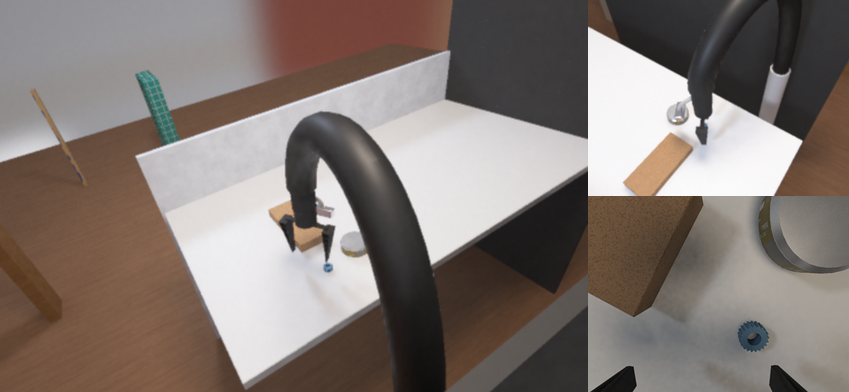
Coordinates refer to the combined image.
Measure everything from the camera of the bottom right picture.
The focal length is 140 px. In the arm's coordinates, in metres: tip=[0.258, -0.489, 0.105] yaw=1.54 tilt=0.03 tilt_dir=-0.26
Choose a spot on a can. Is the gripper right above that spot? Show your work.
Can: pixel (812, 232)
Where the gripper would land: (706, 342)
Gap right in the image ≈ 0.073 m
Gap up in the image ≈ 0.098 m
Image right, in the arm's axes = (cos(yaw), sin(yaw)) = (cos(1.54), sin(1.54)) = (0.031, 1.000)
Image up, in the arm's axes = (-sin(yaw), cos(yaw)) = (-1.000, 0.031)
Move = gap right × image right + gap up × image up = 0.073 × (0.031, 1.000) + 0.098 × (-1.000, 0.031) = (-0.096, 0.076) m
Goal = tip + move = (0.258, -0.489) + (-0.096, 0.076) = (0.162, -0.413) m
Distance to move = √((-0.096)² + 0.076²) = 0.122 m
Lined up (within 0.02 m)? 0.122 ≥ 0.02, so no
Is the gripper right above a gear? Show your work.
Gear: pixel (755, 341)
Where the gripper would land: (706, 342)
Gap right in the image ≈ 0.051 m
Gap up in the image ≈ 0.006 m
Image right, in the arm's axes = (cos(yaw), sin(yaw)) = (cos(1.54), sin(1.54)) = (0.031, 1.000)
Image up, in the arm's axes = (-sin(yaw), cos(yaw)) = (-1.000, 0.031)
Move = gap right × image right + gap up × image up = 0.051 × (0.031, 1.000) + 0.006 × (-1.000, 0.031) = (-0.004, 0.051) m
Goal = tip + move = (0.258, -0.489) + (-0.004, 0.051) = (0.254, -0.438) m
Distance to move = √((-0.004)² + 0.051²) = 0.051 m
Lined up (within 0.02 m)? 0.051 ≥ 0.02, so no
